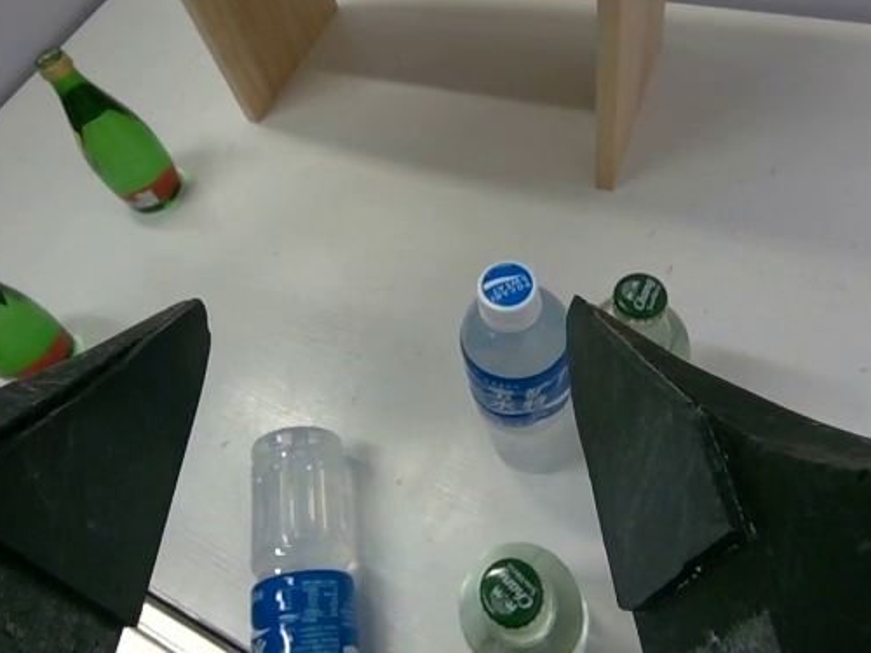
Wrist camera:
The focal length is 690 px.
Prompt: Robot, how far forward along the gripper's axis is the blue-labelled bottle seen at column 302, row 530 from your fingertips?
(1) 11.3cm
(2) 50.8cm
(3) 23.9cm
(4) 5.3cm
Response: 4

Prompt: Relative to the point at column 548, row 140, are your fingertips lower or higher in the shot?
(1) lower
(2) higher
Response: 1

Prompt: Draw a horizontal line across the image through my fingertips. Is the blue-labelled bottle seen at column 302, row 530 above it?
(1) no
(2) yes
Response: 1

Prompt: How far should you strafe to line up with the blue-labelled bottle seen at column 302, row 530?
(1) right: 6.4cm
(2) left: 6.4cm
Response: 2

